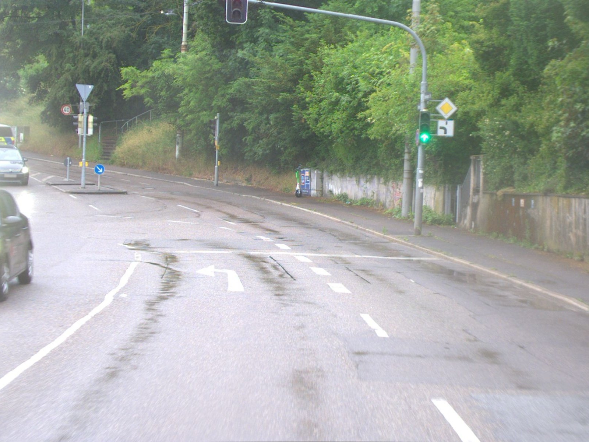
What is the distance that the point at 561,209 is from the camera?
90.9 ft

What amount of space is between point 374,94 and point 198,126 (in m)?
23.3

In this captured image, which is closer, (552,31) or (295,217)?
(552,31)

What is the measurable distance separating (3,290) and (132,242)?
1422cm

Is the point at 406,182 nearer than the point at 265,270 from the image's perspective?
No

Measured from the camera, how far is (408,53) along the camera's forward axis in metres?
42.4

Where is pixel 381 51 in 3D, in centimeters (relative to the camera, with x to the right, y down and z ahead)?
(309, -598, 4465)

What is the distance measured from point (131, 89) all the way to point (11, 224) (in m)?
59.4

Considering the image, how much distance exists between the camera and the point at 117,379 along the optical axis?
1078 cm

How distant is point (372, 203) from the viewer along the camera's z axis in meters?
46.0

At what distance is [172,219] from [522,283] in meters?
19.8

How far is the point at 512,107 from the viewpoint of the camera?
3239 cm

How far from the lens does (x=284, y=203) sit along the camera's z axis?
160ft

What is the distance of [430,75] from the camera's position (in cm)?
3499

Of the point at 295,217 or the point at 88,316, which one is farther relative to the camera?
the point at 295,217

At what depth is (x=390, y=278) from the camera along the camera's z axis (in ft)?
75.2

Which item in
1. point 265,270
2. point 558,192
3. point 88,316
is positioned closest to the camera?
point 88,316

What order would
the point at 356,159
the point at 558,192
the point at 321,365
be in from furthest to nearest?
the point at 356,159, the point at 558,192, the point at 321,365

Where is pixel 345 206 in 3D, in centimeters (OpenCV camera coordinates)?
(195, -56, 4837)

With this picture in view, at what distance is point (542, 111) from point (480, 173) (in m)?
6.36

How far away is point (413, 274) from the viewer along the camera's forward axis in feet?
78.9

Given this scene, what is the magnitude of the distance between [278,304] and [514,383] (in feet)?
21.7

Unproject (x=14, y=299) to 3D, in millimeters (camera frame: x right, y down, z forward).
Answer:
(-3777, 1053, 17070)
